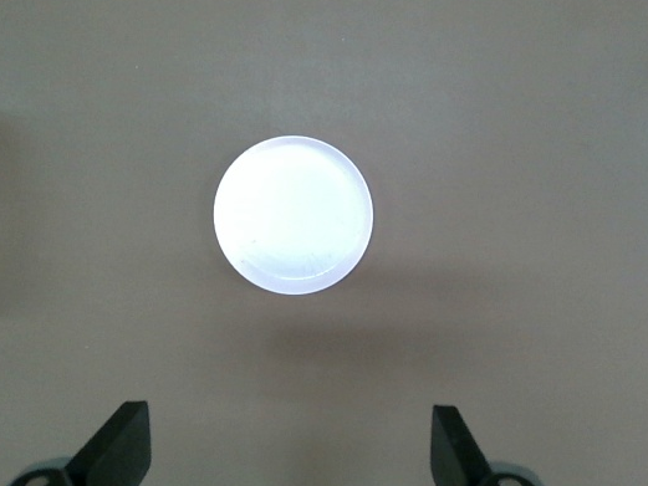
Question: What is the true 3D distance from the white plate at (294, 215) to the surface at (434, 174) (inches)?
Answer: about 6.8 in

Question: How far back from the lens is the white plate at (294, 215) (inches)?
Answer: about 22.5 in

Question: Quick check: how far is the surface at (24, 152) from the surface at (10, 64) (inches)?
Answer: about 4.0 in

Question: How far does the surface at (10, 64) lie from the point of view of this shot (inches)?
Answer: about 21.9 in

